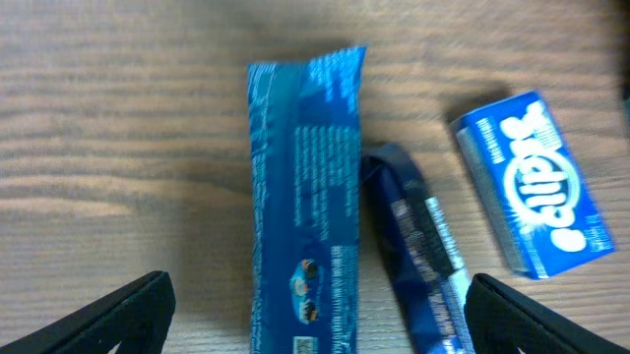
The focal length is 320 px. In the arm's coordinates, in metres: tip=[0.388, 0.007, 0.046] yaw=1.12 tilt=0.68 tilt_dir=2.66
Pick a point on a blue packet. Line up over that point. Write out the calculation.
Blue packet: pixel (305, 124)
Where the gripper would land: (313, 285)
Offset right in the image ≈ -0.004 m
Offset up in the image ≈ 0.058 m
Image right, in the arm's axes = (cos(yaw), sin(yaw)) = (cos(1.12), sin(1.12)) = (0.436, 0.900)
Image up, in the arm's axes = (-sin(yaw), cos(yaw)) = (-0.900, 0.436)
Move = offset right × image right + offset up × image up = -0.004 × (0.436, 0.900) + 0.058 × (-0.900, 0.436) = (-0.054, 0.022) m
New position = tip + move = (0.388, 0.007) + (-0.054, 0.022) = (0.334, 0.029) m
Length of the move = √((-0.054)² + 0.022²) = 0.058 m
Lined up before the move (within 0.02 m)? 0.058 ≥ 0.02, so no
